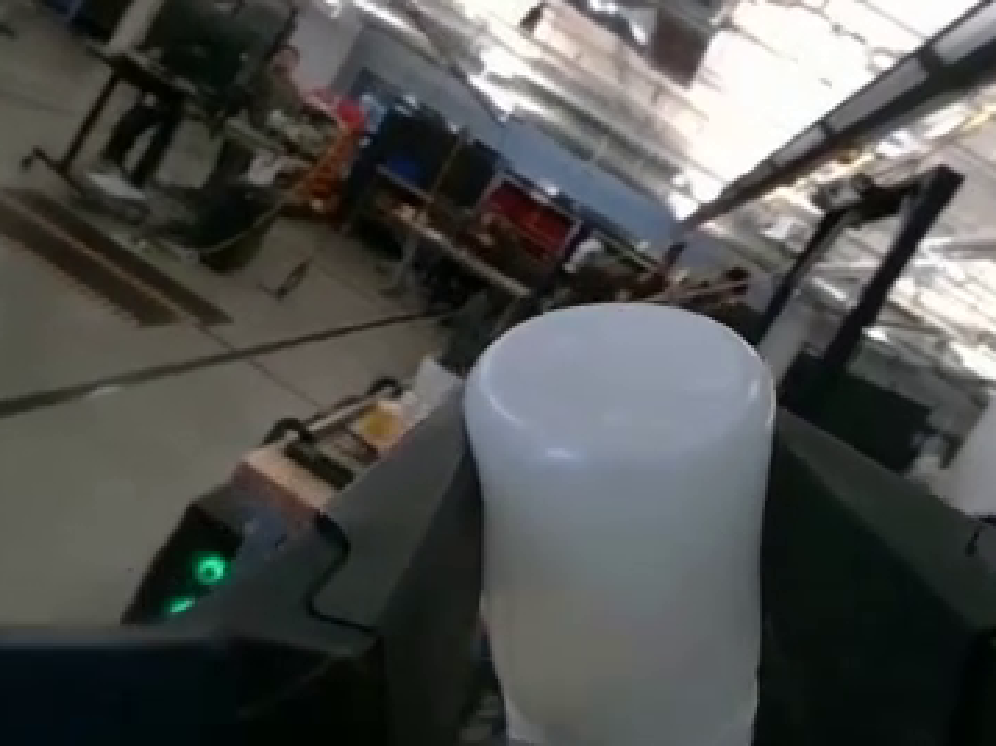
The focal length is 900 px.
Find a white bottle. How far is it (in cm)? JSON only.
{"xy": [619, 405], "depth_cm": 9.0}
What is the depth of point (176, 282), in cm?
457.4
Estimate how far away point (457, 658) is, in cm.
9.3
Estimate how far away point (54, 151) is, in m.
5.21
